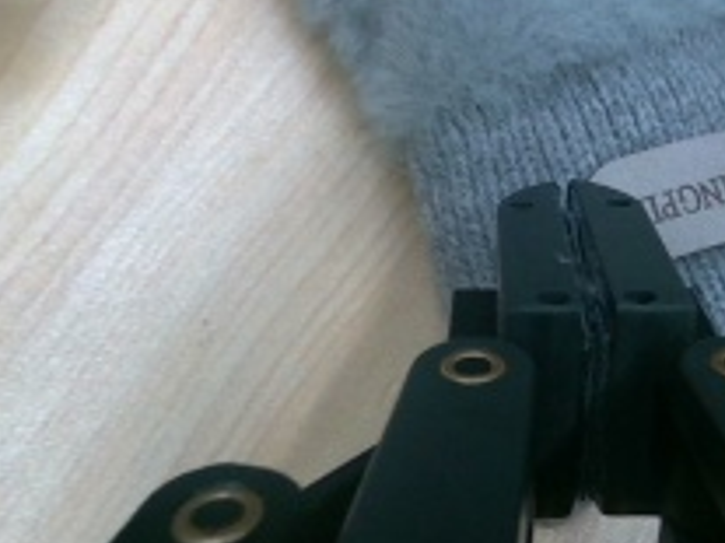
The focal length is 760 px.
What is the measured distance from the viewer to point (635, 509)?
0.265 ft

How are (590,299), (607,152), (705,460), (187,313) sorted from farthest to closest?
(187,313), (607,152), (590,299), (705,460)

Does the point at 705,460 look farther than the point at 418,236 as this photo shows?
No

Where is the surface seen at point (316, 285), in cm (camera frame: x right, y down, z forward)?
(-0.7, 0.2, 13.3)

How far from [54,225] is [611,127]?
9.3 centimetres

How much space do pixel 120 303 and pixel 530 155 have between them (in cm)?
7.1

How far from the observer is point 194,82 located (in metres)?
0.146

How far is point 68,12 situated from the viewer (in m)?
0.152

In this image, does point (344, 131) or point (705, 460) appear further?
point (344, 131)

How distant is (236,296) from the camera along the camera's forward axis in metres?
0.133

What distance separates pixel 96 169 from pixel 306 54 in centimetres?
4.3

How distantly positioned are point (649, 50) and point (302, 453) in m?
0.086

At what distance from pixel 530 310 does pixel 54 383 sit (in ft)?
0.271

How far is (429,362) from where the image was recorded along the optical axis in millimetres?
78

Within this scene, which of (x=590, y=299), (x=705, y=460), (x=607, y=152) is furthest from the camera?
(x=607, y=152)

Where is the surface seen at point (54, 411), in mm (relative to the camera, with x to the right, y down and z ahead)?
(-46, 22, 128)

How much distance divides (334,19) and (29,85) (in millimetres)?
55

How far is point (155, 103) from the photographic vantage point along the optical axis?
0.145m

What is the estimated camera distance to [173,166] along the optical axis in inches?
5.54

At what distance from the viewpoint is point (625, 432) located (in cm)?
8.0

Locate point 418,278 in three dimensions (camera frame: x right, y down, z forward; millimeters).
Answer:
(10, 1, 132)

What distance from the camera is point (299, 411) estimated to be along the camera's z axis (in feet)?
0.413
